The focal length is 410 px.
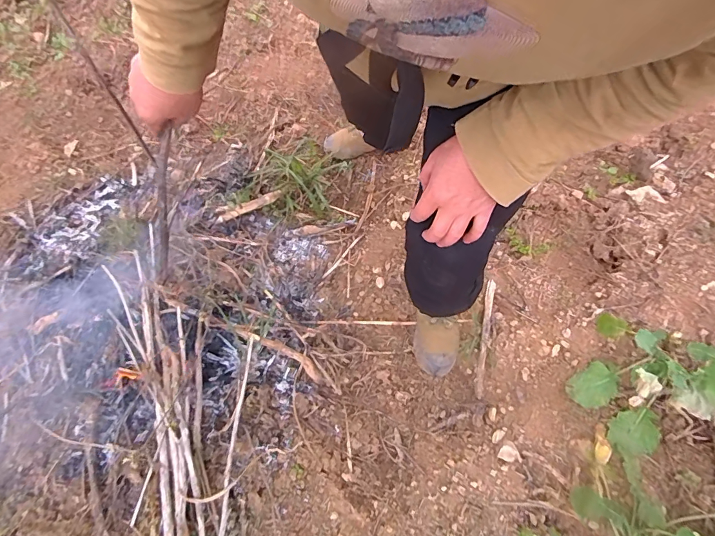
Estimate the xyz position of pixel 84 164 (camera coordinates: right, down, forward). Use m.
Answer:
(-0.790, -0.301, 1.250)

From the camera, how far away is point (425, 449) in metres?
0.770

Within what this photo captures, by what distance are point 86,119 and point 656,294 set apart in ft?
5.495

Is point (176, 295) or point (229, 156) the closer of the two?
point (176, 295)

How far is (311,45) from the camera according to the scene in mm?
1418

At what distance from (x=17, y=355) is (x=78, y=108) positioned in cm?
87.2

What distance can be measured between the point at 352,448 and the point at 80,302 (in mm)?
682

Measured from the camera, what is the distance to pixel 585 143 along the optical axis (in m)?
0.371

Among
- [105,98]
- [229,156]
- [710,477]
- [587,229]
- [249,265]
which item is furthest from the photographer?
[105,98]

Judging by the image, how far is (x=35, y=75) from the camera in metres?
1.538

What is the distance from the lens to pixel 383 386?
85.3cm

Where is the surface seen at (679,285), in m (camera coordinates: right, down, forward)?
(0.624, 0.035, 0.761)

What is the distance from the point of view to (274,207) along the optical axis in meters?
1.091

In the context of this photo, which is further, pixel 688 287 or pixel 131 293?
pixel 131 293

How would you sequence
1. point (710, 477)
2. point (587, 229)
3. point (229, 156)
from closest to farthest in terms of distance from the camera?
1. point (710, 477)
2. point (587, 229)
3. point (229, 156)

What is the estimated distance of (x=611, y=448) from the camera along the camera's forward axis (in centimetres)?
65.5

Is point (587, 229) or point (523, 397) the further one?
point (587, 229)

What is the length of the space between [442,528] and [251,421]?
0.409m

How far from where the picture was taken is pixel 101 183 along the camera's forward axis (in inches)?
47.27

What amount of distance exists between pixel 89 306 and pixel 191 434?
0.404 m

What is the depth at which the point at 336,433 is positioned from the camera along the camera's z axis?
81.0 centimetres

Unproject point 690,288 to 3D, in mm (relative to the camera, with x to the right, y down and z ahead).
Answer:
(644, 41, 757)

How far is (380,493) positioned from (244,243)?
25.22 inches
